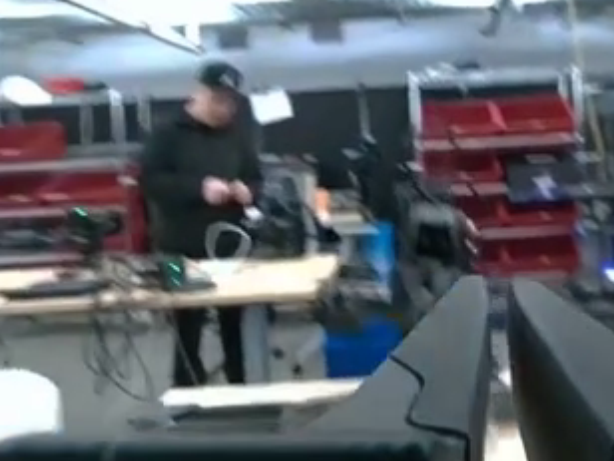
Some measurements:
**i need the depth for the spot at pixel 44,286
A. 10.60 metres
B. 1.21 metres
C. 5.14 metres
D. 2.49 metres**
D

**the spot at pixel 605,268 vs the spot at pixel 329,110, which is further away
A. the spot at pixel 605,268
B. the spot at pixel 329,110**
B

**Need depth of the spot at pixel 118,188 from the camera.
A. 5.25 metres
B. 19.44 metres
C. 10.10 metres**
A

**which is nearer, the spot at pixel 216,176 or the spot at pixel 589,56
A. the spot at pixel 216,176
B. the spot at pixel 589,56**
A

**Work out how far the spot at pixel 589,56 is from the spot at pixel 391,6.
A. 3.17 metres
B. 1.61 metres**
B

